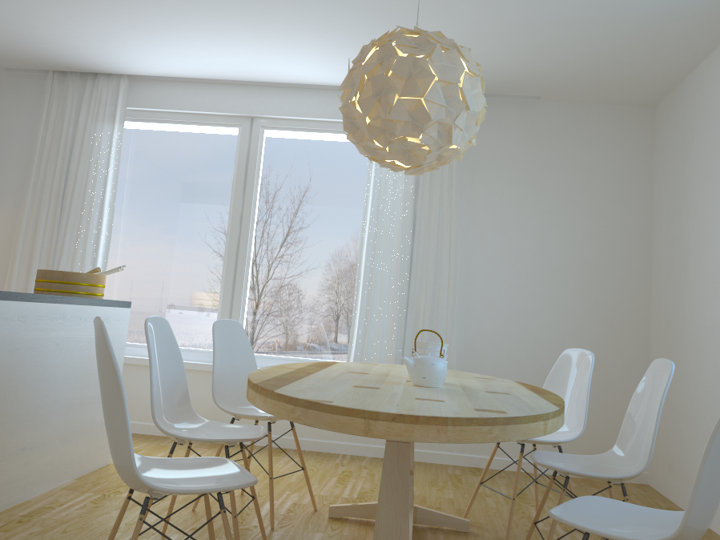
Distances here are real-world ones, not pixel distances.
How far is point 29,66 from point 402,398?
15.5 ft

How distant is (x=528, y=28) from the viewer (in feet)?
13.1

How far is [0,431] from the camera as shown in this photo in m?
3.14

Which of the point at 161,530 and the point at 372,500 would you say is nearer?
the point at 161,530

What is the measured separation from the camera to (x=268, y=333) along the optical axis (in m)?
5.41

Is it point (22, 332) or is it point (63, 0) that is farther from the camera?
point (63, 0)

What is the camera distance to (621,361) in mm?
5079

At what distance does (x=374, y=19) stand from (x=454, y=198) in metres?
1.59

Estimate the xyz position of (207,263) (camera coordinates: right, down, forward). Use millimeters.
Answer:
(-1173, -49, 5497)

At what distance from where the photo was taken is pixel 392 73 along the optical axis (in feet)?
9.01

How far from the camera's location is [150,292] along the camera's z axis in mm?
5519

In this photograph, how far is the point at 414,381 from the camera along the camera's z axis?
8.80 ft

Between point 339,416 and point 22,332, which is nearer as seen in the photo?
point 339,416

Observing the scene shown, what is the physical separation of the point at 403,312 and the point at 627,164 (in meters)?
1.99

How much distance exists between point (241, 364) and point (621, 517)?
218cm

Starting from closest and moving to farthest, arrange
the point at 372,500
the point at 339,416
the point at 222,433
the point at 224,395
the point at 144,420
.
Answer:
the point at 339,416 < the point at 222,433 < the point at 224,395 < the point at 372,500 < the point at 144,420

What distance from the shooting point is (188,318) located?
5.48 meters

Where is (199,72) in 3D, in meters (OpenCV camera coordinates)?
(-1.22, -1.49, 5.28)

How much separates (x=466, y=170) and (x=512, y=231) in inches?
22.3

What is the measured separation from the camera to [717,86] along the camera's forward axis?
13.2ft

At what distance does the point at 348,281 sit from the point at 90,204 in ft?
6.76

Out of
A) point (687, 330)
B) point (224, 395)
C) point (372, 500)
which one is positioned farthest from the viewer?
point (687, 330)

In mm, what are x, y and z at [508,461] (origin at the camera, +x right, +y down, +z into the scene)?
(1040, 1334, 5089)
